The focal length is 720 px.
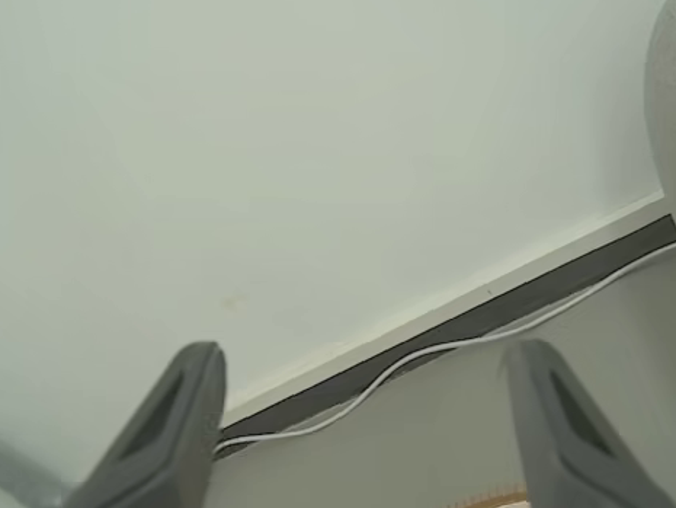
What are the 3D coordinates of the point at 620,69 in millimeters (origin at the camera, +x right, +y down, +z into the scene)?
(237, -154, 614)

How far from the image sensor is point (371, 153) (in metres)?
0.656

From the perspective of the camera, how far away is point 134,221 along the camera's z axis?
0.692 metres

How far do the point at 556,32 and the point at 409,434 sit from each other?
39.2 centimetres

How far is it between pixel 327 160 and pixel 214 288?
184 millimetres

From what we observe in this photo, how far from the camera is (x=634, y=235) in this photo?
686mm

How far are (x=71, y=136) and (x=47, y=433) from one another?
0.387m

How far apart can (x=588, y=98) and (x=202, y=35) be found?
32.8cm

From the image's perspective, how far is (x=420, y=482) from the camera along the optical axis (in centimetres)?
65.9

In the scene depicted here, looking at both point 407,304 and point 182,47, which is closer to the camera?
point 182,47

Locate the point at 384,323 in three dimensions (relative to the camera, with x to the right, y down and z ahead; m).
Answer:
(0.050, 0.075, 0.759)

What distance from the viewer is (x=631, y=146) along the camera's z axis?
651 mm

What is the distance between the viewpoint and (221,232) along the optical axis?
698 millimetres

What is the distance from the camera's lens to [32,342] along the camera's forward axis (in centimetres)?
76.6

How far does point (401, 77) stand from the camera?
618mm

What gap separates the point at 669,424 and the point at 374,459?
0.925ft

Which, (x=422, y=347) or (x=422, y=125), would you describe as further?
(x=422, y=347)

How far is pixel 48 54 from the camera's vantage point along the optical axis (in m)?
0.605

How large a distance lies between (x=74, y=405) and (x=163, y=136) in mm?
359

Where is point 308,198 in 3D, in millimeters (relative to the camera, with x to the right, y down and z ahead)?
(-26, -50, 679)
